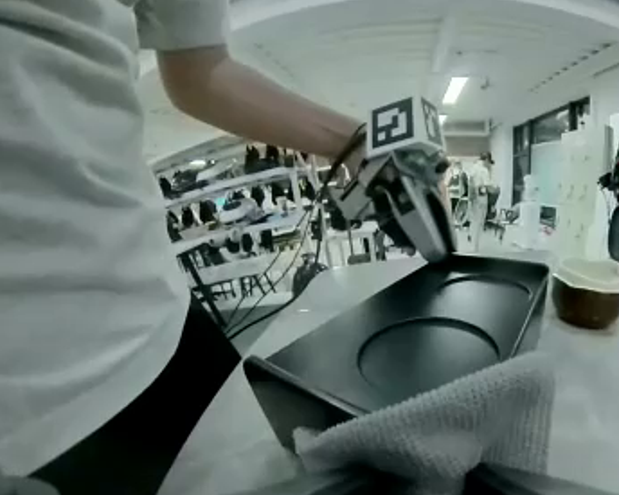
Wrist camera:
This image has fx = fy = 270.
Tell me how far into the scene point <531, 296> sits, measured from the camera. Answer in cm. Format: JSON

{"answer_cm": 15.7}

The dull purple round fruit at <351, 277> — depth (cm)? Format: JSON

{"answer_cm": null}

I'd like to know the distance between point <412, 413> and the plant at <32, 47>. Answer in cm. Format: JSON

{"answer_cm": null}

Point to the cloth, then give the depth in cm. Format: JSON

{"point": [441, 423], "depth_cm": 6.4}

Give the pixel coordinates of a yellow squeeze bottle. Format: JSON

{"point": null}

